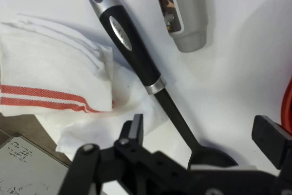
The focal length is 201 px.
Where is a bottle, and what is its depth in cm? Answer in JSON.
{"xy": [190, 26], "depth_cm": 18.4}
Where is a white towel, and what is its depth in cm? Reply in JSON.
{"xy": [52, 66], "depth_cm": 23.0}
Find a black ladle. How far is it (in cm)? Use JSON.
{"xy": [132, 46], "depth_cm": 20.6}
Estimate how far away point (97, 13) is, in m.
0.204
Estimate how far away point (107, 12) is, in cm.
19.9
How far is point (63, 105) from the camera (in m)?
0.255
